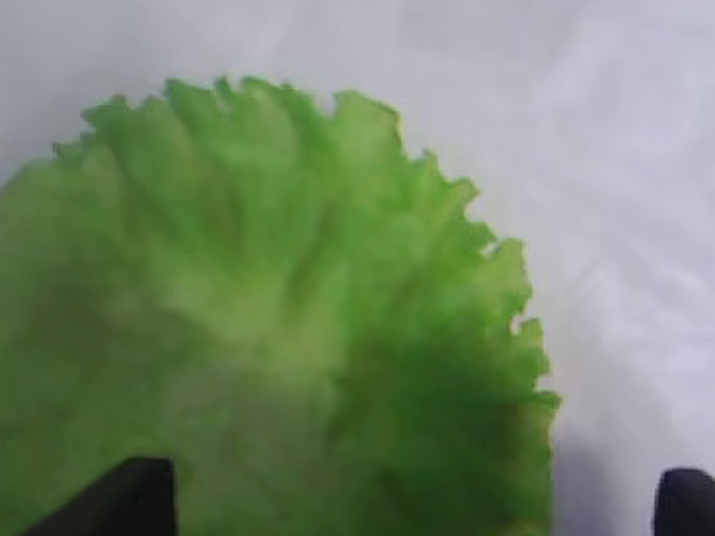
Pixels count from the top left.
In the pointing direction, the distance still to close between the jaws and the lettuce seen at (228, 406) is 0.044m.
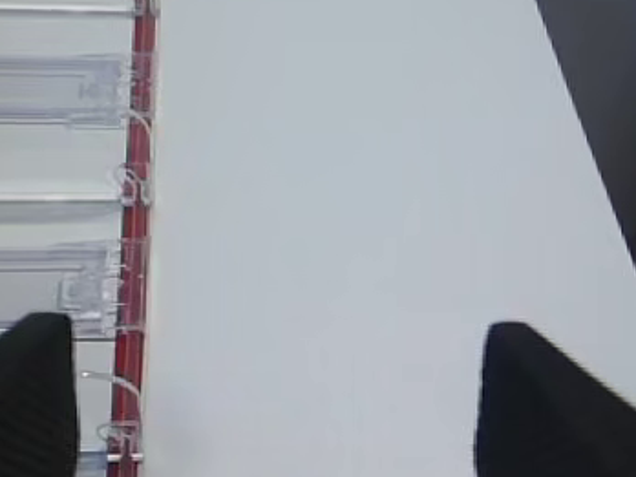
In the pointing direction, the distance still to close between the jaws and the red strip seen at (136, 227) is 0.215m.
